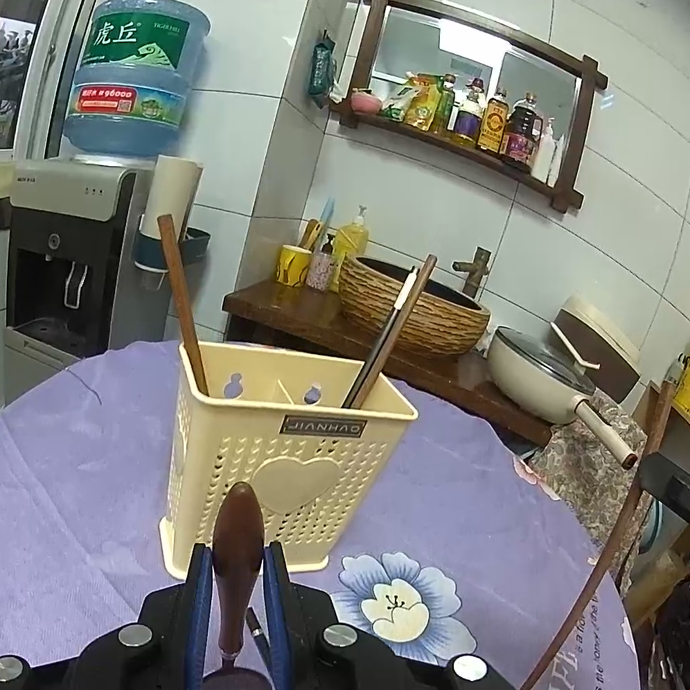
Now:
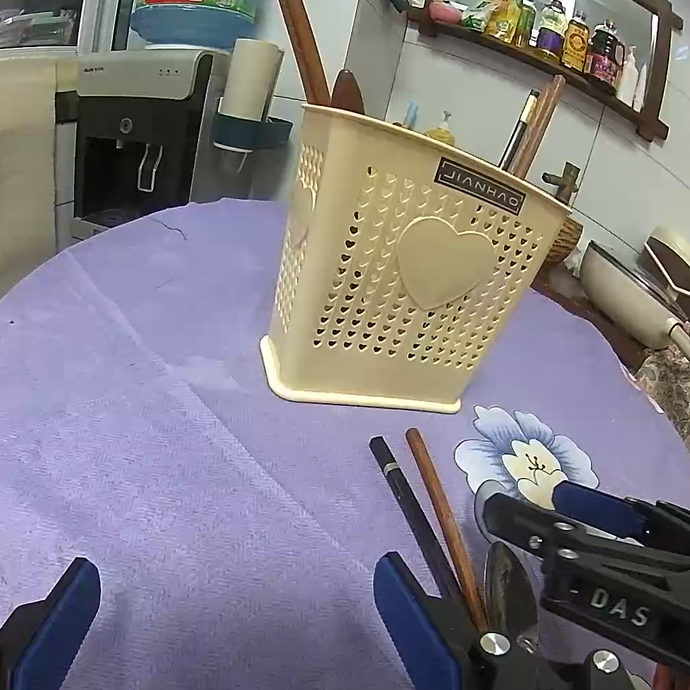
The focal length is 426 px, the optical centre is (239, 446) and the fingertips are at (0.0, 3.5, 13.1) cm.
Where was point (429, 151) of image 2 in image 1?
[274, 413]
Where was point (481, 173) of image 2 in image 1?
[323, 417]
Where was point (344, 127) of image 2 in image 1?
[202, 409]
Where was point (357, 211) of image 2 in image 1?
[217, 464]
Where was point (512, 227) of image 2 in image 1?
[355, 446]
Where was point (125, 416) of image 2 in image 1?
[60, 601]
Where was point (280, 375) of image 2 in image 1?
[174, 559]
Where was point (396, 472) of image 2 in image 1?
[261, 638]
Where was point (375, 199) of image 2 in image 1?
[230, 455]
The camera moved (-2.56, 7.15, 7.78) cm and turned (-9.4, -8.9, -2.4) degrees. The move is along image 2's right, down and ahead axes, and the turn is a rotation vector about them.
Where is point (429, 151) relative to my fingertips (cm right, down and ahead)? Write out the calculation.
Match in image 1: (274, 413)
Lens distortion: too large to triangulate
Estimated depth ≈ 13.2 cm
Right of the camera ≈ 7.9 cm
Down from the camera ≈ -12.2 cm
From the fingertips = (right, down, depth) - fingertips = (7.9, -12.2, 13.2) - (0.0, 3.5, 13.1) = (7.9, -15.7, 0.1) cm
Is that point where the fingertips would close? no
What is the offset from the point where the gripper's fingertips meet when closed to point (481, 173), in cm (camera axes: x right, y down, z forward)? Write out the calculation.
Match in image 1: (323, 417)
Lens distortion: too large to triangulate
Estimated depth ≈ 13.7 cm
Right of the camera ≈ 10.7 cm
Down from the camera ≈ -12.1 cm
From the fingertips = (right, down, depth) - fingertips = (10.7, -12.1, 13.7) - (0.0, 3.5, 13.1) = (10.7, -15.6, 0.6) cm
Is that point where the fingertips would close? no
